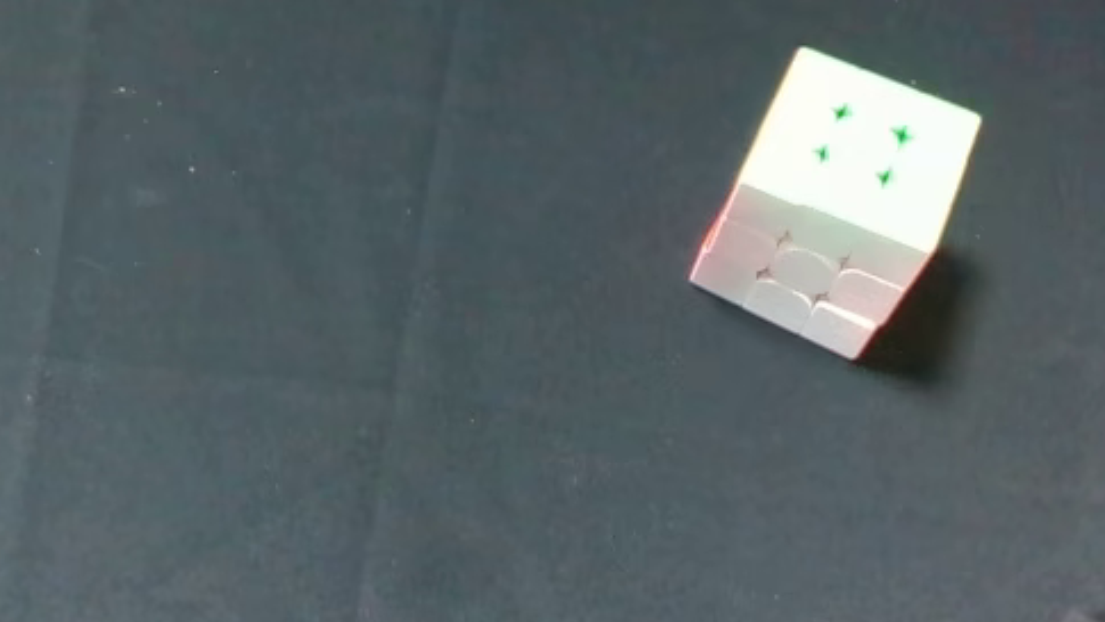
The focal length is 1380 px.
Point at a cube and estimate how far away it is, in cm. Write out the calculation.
Position in the image: (835, 217)
Edge pixels: (780, 324), (899, 83)
Span in pixels = √((899 − 780)² + (324 − 83)²) = 269 px
Physical span ≈ 7.5 cm
Distance = focal length × physical span ÷ span in pixels = 1380 × 7.5 ÷ 269 = 38.5 cm
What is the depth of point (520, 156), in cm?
44.6
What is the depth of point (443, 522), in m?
0.377
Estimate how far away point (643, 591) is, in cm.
37.1
